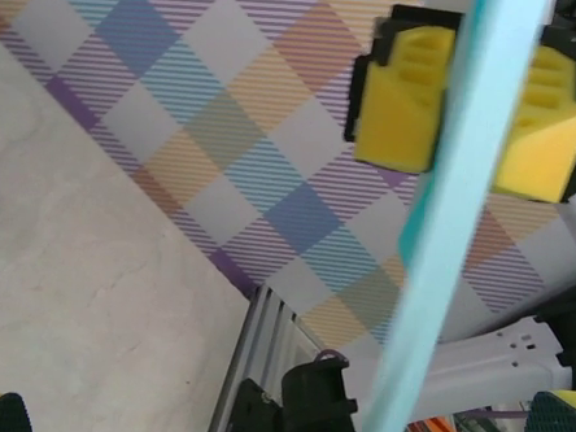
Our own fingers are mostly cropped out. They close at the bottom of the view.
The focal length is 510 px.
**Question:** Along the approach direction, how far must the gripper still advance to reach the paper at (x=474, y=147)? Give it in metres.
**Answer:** Approximately 0.046 m.

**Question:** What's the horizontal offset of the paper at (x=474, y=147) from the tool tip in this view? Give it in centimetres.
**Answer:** Best guess: 4.6 cm to the right.

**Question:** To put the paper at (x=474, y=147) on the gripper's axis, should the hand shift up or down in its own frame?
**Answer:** Move the gripper up.

